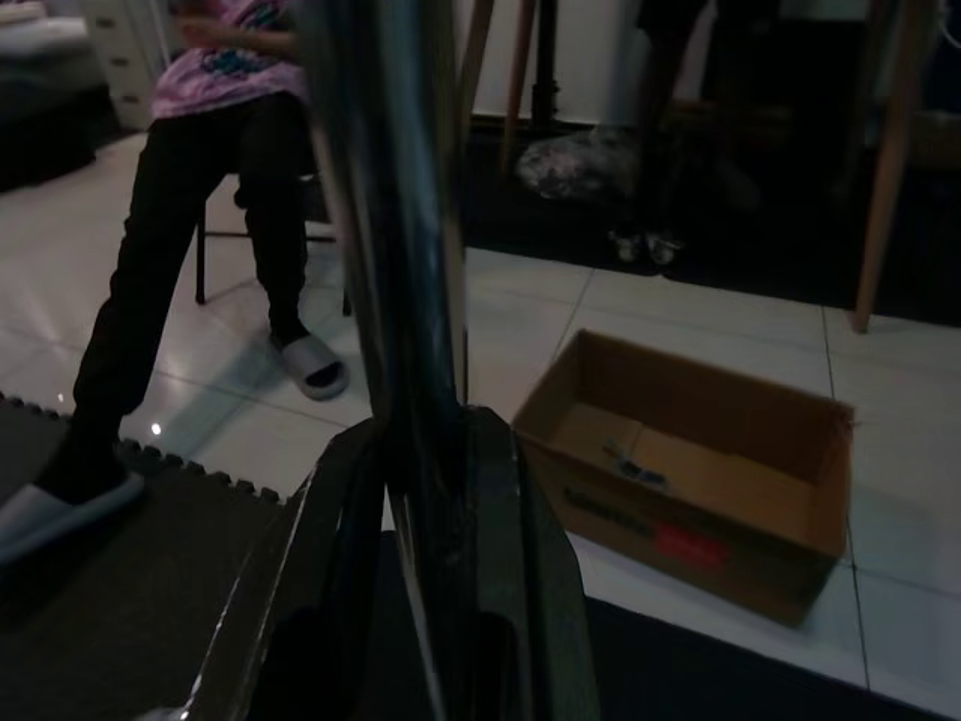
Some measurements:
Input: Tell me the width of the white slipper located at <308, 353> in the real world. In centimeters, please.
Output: 9.1
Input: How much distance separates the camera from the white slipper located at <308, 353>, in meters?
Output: 1.165
